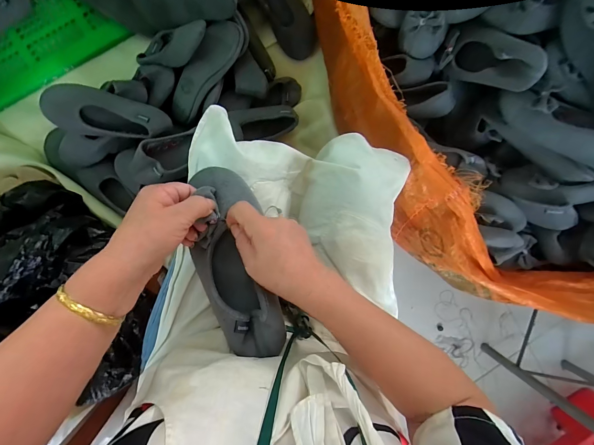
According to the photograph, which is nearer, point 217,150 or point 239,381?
point 239,381

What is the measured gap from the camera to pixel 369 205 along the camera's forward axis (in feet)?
1.30

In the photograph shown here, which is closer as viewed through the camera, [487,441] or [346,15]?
[487,441]

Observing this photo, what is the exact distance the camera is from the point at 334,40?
2.236ft

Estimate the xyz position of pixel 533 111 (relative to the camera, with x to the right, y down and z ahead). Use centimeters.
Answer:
(42.9, -20.2, 52.7)

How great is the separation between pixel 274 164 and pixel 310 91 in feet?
1.62

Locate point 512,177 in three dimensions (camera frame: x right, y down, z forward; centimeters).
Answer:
(45.9, -9.5, 61.9)

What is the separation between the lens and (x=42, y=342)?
23.4 centimetres

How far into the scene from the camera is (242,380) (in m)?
0.27

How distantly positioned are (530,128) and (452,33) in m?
0.26

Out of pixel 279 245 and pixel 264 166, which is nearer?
pixel 279 245

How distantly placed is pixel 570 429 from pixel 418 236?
982mm

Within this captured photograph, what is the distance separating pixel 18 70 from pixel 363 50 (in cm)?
83.4

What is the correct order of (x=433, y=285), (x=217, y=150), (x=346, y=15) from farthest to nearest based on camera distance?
1. (x=433, y=285)
2. (x=346, y=15)
3. (x=217, y=150)

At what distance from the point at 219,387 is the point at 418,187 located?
47.3cm

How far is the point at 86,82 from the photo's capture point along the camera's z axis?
749mm

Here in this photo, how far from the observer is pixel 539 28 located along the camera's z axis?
1.839 ft

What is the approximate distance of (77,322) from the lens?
0.814ft

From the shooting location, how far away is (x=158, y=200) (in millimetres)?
292

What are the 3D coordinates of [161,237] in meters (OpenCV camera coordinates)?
(-0.127, 0.014, 0.274)

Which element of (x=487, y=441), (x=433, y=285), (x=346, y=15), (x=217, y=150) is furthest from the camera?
(x=433, y=285)

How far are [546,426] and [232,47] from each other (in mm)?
1568

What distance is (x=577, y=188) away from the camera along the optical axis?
581 mm
